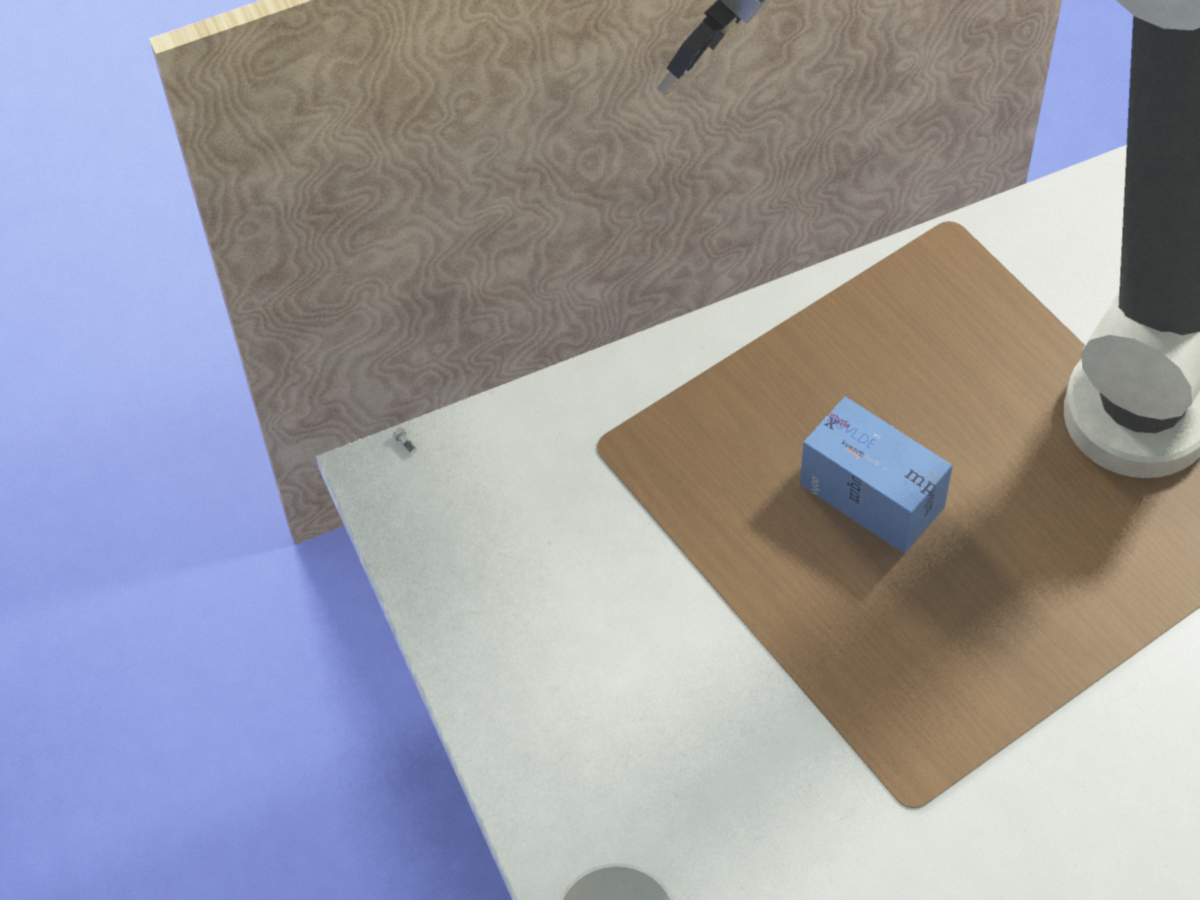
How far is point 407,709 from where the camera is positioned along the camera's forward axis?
9.023 ft

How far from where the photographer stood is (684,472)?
2.196 metres

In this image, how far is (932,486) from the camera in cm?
209.3

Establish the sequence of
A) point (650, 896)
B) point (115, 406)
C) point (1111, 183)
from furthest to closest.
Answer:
point (115, 406) > point (1111, 183) > point (650, 896)

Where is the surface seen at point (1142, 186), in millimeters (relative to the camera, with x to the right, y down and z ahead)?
(439, -213, 1903)

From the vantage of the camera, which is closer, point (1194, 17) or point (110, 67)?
point (1194, 17)

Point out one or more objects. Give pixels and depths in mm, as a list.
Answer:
- bolt [404,440]: 2215 mm

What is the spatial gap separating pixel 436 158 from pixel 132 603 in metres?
0.763

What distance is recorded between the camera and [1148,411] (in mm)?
2097

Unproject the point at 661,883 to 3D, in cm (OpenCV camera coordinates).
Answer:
(5.1, 36.1, 195.7)

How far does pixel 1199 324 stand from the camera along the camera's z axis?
2033mm

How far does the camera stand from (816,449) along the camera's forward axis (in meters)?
2.117

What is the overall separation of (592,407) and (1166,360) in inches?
21.28

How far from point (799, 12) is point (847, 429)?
549 millimetres

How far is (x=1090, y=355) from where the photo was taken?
208.1cm

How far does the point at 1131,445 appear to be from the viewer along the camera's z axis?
2.156 meters

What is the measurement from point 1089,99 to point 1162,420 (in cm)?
116.2

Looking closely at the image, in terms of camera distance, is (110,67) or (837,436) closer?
(837,436)
